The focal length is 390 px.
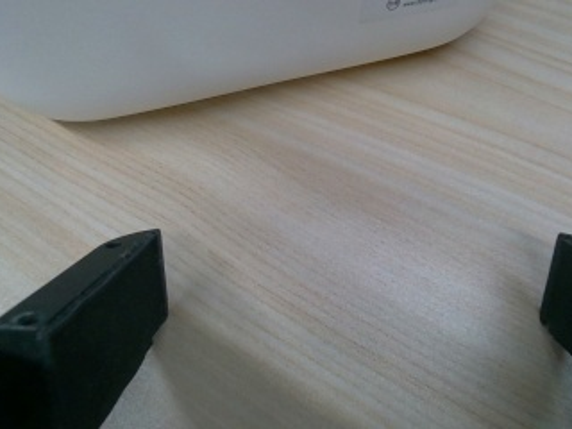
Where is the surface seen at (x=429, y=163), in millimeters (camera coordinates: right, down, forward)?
(53, -19, 140)

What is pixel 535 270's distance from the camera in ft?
0.39

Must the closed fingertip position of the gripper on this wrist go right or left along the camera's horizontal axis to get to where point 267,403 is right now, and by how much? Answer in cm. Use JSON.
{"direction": "left", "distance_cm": 2.2}

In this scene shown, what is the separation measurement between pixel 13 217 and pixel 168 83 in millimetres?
76

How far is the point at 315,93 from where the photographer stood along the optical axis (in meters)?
0.16

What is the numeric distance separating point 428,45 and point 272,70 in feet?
0.21

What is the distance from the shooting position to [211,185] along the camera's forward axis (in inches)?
5.70

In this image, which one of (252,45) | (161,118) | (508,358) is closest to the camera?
(508,358)

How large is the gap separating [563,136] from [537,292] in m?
0.07

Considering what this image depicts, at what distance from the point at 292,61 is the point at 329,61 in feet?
0.05

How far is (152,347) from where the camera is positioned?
0.12m

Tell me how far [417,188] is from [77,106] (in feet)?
0.41

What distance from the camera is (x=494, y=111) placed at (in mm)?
148

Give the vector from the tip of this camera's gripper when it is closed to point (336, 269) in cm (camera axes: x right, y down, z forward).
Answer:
(0.0, 1.1, 1.4)

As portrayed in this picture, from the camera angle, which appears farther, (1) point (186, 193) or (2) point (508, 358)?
(1) point (186, 193)

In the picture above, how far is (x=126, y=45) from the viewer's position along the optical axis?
124 millimetres

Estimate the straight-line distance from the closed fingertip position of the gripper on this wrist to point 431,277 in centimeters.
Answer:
3.4

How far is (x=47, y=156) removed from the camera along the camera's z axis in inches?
6.27

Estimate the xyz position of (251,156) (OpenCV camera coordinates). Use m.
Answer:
(-0.013, -0.022, 0.149)

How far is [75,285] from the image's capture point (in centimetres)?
6.8

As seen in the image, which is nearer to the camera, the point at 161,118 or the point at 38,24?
the point at 38,24

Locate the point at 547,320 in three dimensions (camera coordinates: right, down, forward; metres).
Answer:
(0.071, 0.029, 0.100)

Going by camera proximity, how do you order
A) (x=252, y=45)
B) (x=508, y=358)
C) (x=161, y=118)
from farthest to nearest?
1. (x=161, y=118)
2. (x=252, y=45)
3. (x=508, y=358)

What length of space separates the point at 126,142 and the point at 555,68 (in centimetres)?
17.9

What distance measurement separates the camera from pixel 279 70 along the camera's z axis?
145mm

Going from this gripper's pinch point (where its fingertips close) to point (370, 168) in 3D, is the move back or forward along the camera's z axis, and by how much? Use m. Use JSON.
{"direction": "forward", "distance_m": 0.030}
